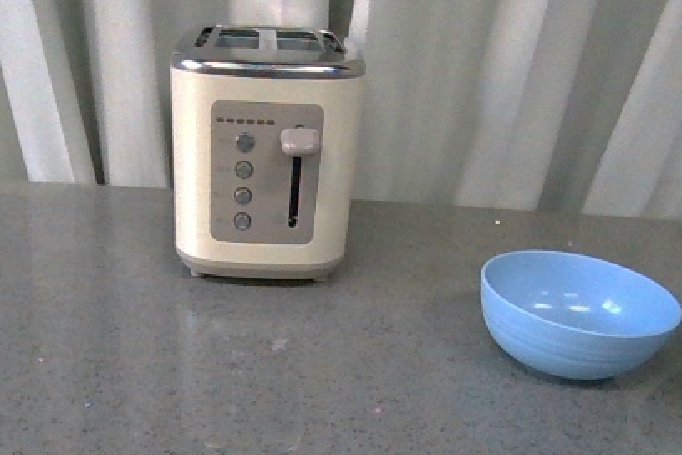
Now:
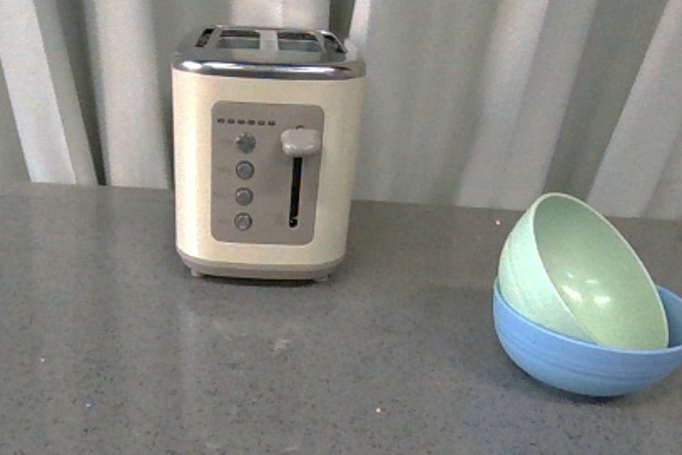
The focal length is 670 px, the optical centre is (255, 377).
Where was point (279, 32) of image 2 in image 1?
[279, 31]
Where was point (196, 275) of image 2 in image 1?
[195, 274]
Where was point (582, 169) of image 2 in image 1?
[582, 170]
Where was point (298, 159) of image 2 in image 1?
[297, 159]
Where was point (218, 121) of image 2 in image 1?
[217, 120]
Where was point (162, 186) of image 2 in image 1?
[161, 185]
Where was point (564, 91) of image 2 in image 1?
[563, 90]
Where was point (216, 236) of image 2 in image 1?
[215, 236]
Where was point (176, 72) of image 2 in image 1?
[175, 71]
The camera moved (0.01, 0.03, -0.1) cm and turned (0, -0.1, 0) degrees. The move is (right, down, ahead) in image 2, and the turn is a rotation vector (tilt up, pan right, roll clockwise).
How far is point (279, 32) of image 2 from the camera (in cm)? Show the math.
Same point in image 1: (279, 31)
Lens distortion: small
Without the rotation = (279, 31) rotated by (0, 0.1, 0) degrees = (280, 31)
Parallax in x = 280 − 279 = 1 px, too small to triangulate
Estimated depth ≈ 61.7 cm
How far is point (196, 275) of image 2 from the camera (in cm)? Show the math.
Same point in image 1: (195, 274)
Lens distortion: small
Without the rotation = (195, 274) rotated by (0, 0.1, 0) degrees = (196, 274)
Parallax in y = 274 − 275 = -1 px, too small to triangulate
Estimated depth ≈ 60.4 cm
